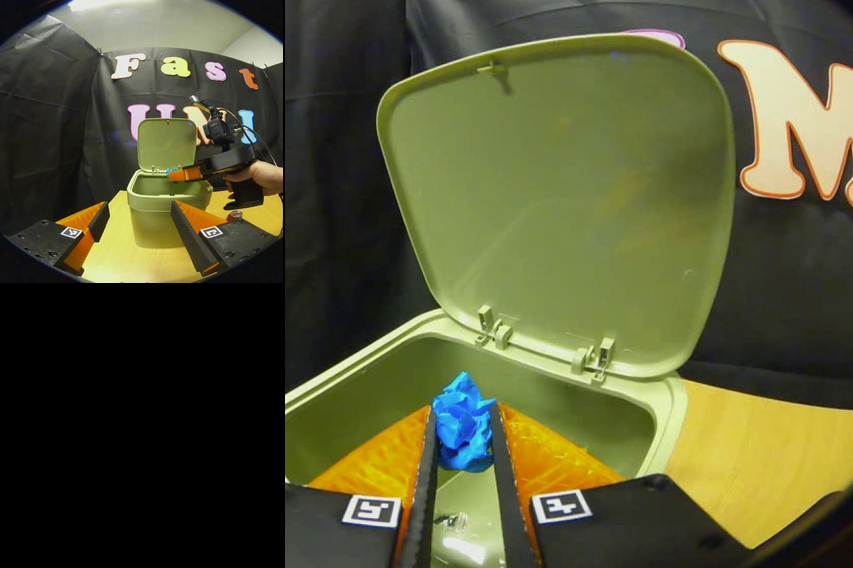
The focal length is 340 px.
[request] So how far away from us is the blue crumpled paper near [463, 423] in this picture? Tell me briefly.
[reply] It's about 12.0 cm away.
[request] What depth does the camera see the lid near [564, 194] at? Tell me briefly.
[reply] Around 16.3 cm.
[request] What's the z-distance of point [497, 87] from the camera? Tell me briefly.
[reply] Roughly 14.0 cm.
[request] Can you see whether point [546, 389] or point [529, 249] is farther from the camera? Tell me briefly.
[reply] Point [546, 389] sits farther back.
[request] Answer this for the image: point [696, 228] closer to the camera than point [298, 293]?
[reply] Yes
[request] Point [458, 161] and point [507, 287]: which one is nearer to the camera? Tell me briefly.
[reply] Going with point [458, 161].
